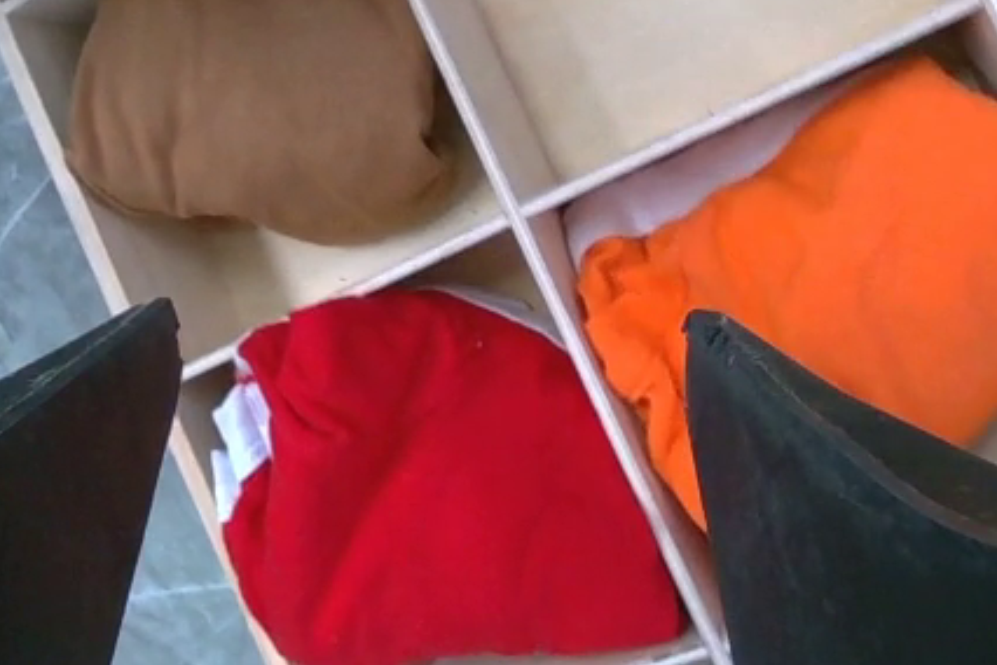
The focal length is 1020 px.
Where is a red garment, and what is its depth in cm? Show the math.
Position in the image: (434, 528)
Opposite edges: (240, 497), (615, 459)
Size in pixels = sqrt((615 - 240)^2 + (497 - 459)^2) = 377 px
True size ≈ 9.2 cm
Distance from the camera = focal length * true size / size in pixels = 1020 * 9.2 / 377 = 24.9 cm
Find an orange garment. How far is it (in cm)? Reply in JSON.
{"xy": [895, 256], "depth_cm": 21.4}
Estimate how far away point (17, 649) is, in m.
0.097
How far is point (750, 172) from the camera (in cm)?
25.2
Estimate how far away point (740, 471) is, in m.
0.116
